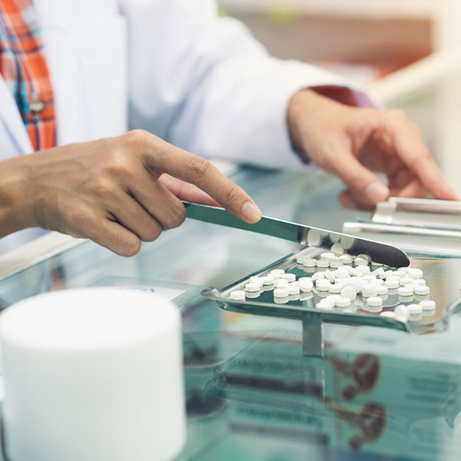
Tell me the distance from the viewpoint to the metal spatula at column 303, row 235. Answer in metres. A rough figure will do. 0.74m
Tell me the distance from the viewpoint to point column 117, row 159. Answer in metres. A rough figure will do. 0.73m
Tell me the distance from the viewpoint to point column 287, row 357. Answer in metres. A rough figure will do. 0.64m
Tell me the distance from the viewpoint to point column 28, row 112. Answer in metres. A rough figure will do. 1.02m
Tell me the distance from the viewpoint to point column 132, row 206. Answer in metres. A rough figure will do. 0.75m
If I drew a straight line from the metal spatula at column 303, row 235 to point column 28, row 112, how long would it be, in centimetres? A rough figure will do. 39cm
